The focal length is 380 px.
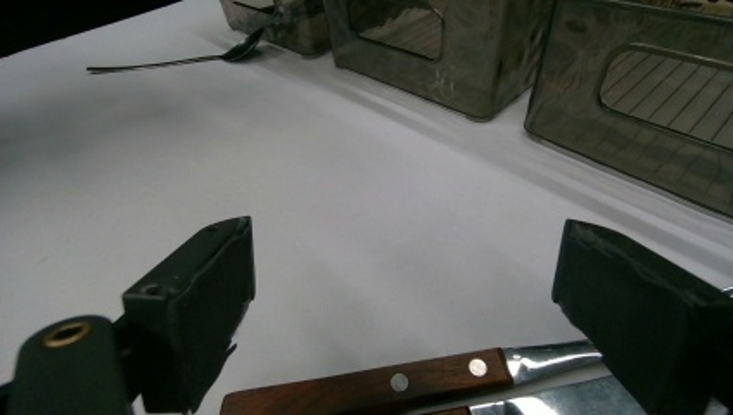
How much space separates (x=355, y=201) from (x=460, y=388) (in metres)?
0.11

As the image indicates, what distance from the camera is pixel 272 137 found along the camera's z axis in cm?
25.2

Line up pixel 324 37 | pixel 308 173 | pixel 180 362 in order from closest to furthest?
pixel 180 362 → pixel 308 173 → pixel 324 37

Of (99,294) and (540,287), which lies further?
(99,294)

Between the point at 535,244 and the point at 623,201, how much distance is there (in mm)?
52

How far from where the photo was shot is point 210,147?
25.3 centimetres

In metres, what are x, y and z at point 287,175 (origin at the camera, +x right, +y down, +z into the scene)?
(-0.046, -0.020, 0.223)

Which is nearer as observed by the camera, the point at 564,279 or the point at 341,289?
the point at 564,279

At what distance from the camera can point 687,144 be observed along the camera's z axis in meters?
0.16

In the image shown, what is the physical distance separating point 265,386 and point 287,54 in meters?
0.29

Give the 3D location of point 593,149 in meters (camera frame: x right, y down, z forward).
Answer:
(0.118, -0.031, 0.193)

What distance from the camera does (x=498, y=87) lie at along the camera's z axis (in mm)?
221

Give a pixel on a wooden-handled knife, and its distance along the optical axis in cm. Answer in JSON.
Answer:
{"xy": [407, 381], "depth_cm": 12.5}

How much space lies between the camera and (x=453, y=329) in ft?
0.48

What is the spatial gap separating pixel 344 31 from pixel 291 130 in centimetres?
8.9

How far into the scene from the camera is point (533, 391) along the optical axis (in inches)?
4.89

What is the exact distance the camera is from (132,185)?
0.23 m

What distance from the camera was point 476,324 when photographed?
0.479 feet
